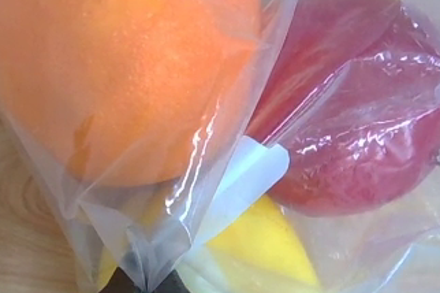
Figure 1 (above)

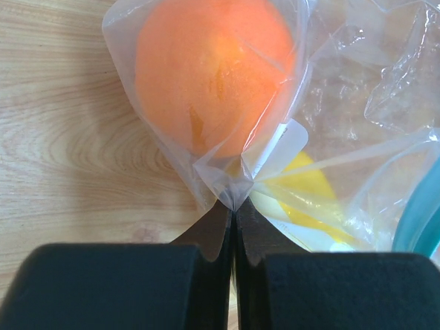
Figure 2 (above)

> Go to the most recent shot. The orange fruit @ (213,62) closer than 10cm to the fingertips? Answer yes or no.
yes
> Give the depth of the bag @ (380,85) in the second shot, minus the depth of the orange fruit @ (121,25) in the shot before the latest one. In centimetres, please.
13.0
